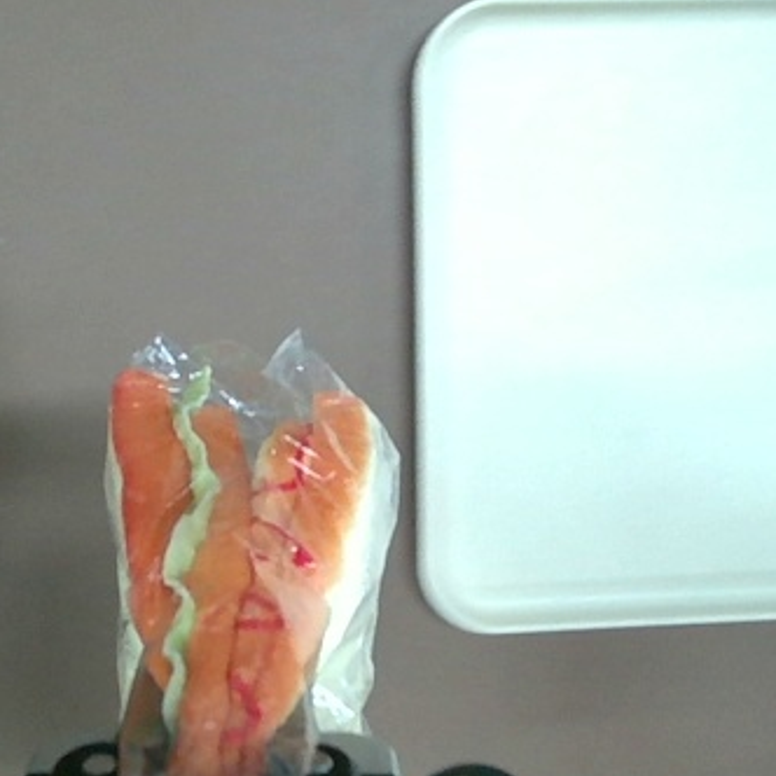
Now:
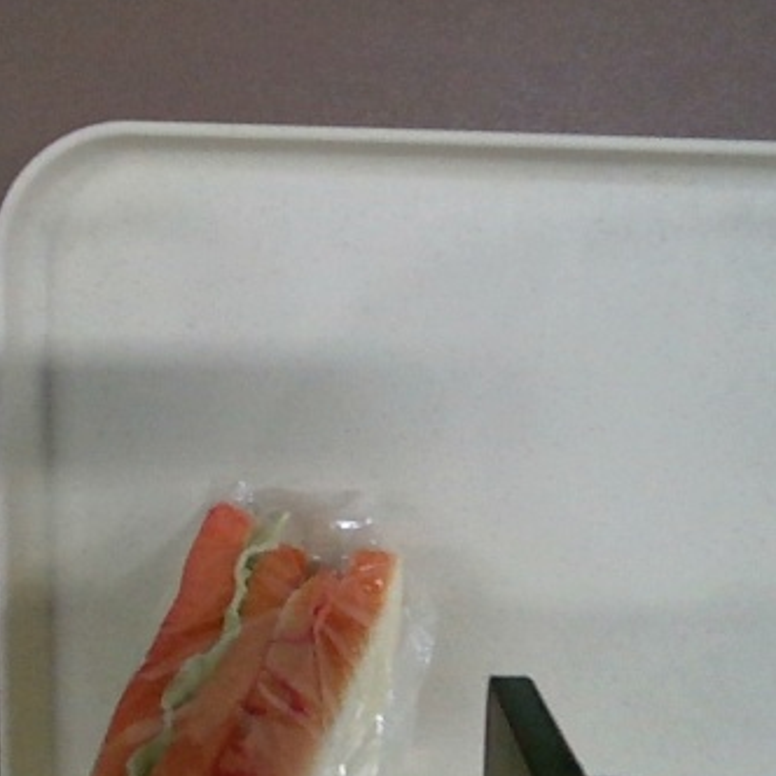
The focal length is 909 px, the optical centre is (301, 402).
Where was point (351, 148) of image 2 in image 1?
[630, 7]
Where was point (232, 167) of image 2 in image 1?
[556, 23]
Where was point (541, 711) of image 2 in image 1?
on the gripper
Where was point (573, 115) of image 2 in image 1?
out of view
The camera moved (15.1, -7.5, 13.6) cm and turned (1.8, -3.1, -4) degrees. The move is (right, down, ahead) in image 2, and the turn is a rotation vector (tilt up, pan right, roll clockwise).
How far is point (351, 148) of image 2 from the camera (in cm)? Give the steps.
Match in image 1: (630, 7)
Lens distortion: small
Corrected for the turn = (630, 7) rotated by (-1.8, 3.1, 4) degrees = (708, 58)
Shift in x = 708 − 351 = 357 px
Pixels from centre = 708 − 301 = 407 px
Depth = (focal length × move right − pixels from centre × move ahead) / shift = (909 × 15.1 − 407 × 13.6) / 357 = (13725.9 − 5535.2) / 357 = 8190.7 / 357 = 22.9 cm
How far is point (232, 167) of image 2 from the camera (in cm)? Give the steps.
Match in image 1: (556, 23)
Lens distortion: small
Corrected for the turn = (556, 23) rotated by (-1.8, 3.1, 4) degrees = (632, 70)
Shift in x = 632 − 232 = 400 px
Pixels from centre = 632 − 301 = 331 px
Depth = (focal length × move right − pixels from centre × move ahead) / shift = (909 × 15.1 − 331 × 13.6) / 400 = (13725.9 − 4501.6) / 400 = 9224.3 / 400 = 23.1 cm
